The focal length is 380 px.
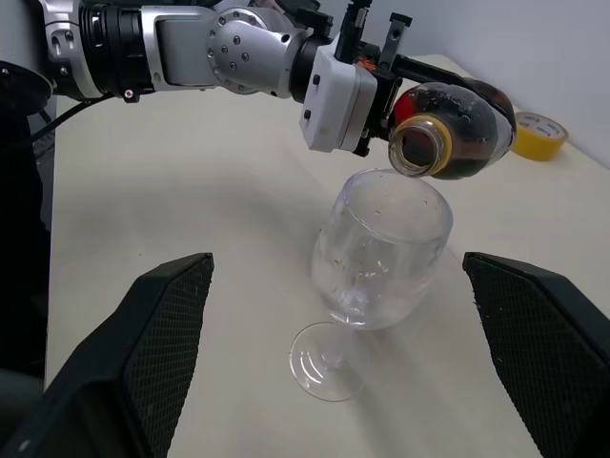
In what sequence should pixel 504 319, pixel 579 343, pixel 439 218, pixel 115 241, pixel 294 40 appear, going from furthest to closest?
pixel 115 241 → pixel 294 40 → pixel 439 218 → pixel 504 319 → pixel 579 343

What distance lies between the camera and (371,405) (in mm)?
291

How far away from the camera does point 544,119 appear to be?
0.610 metres

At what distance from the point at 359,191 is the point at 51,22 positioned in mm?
235

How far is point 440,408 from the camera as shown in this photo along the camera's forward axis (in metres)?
0.295

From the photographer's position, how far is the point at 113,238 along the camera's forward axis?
370 mm

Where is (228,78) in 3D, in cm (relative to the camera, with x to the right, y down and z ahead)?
(-5.3, -10.9, 27.5)

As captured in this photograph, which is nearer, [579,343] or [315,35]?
[579,343]

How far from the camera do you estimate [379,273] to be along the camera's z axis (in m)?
0.186

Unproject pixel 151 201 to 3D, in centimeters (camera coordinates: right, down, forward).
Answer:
(-16.4, -2.8, 41.1)

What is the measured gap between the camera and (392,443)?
0.273 meters

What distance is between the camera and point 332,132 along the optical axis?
0.216 meters

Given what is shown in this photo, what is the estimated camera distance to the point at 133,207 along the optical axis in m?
0.400

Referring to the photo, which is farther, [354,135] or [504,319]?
[354,135]

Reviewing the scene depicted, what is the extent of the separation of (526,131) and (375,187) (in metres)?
0.489

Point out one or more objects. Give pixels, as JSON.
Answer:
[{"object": "squat clear plastic bottle", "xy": [456, 141]}, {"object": "rounded wine glass", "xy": [380, 262]}]

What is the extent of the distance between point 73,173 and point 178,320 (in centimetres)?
42.3
